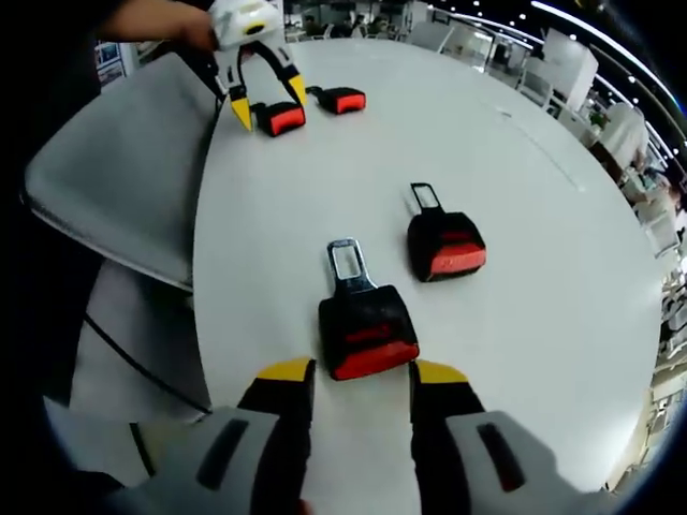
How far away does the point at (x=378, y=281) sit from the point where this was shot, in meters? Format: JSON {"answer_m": 0.154}
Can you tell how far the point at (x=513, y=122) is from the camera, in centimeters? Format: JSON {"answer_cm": 34.4}
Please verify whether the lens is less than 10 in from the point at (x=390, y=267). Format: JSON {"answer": true}
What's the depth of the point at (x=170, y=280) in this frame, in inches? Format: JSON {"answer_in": 5.6}
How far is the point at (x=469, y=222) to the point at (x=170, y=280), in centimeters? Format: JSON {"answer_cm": 23.7}
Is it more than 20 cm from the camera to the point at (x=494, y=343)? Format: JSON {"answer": false}
